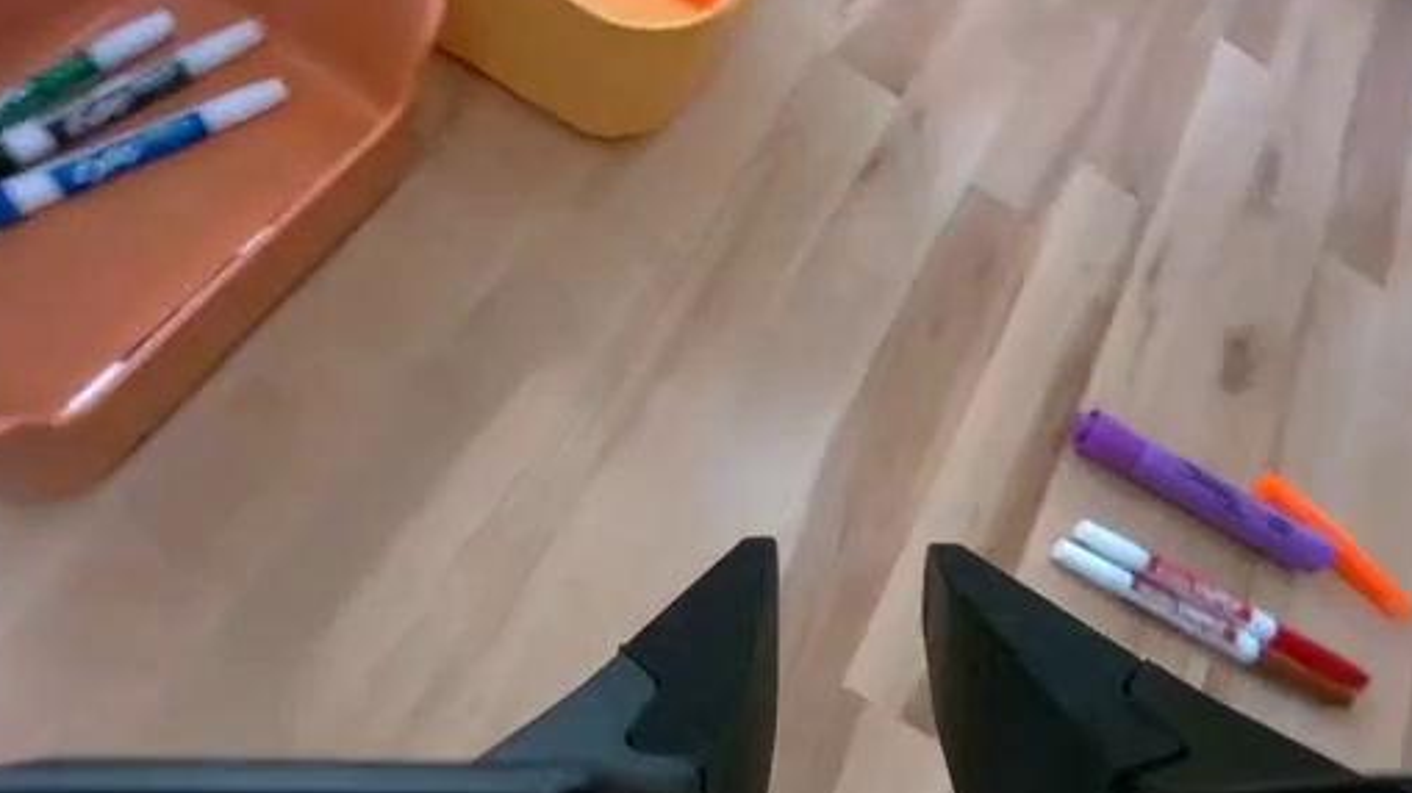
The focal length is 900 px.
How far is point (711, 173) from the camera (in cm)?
37.0
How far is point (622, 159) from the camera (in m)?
0.360
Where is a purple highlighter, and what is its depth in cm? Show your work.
Pixel: (1102, 439)
Edge pixels: (1071, 421), (1329, 562)
Span in pixels = sqrt((1329 - 1071)^2 + (562 - 421)^2) = 294 px
Actual span: about 12.4 cm
Depth = focal length * actual span / span in pixels = 900 * 12.4 / 294 = 38.0 cm
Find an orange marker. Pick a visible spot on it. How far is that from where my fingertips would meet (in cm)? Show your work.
Where the fingertips would meet: at (869, 590), depth: about 11.0 cm
Orange marker: at (1355, 567), depth: about 38.5 cm
Ahead = object depth - fingertip depth = 38.5 - 11.0 = 27.5 cm
Right of the fingertips: about 23.6 cm
Down from the fingertips: about 3.9 cm
Total distance = sqrt(ahead^2 + right^2 + down^2) = sqrt(27.5^2 + 23.6^2 + 3.9^2) = 36.4 cm
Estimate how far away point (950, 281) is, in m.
0.385
